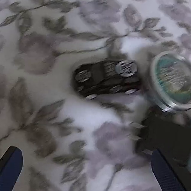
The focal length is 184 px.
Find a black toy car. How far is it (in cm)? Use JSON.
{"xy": [106, 80], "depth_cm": 17.3}
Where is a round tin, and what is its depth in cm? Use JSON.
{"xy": [175, 85], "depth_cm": 17.6}
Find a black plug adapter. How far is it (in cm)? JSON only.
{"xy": [166, 139], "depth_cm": 15.7}
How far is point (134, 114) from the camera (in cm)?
19.0
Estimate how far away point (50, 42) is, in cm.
20.8
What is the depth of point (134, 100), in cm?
19.5
